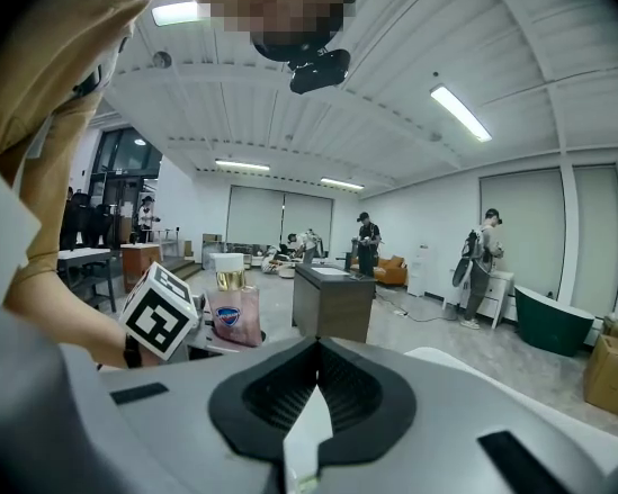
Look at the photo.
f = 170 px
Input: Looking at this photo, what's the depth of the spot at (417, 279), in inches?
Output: ~122.2 inches
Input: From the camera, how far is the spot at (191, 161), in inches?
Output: ~149.2 inches
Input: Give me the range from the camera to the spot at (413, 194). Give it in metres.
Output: ~3.611 metres
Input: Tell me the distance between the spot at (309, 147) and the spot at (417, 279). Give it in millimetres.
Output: ~3463 millimetres
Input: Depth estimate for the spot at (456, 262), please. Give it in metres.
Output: ~2.549 metres
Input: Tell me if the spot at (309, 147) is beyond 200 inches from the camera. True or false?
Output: false
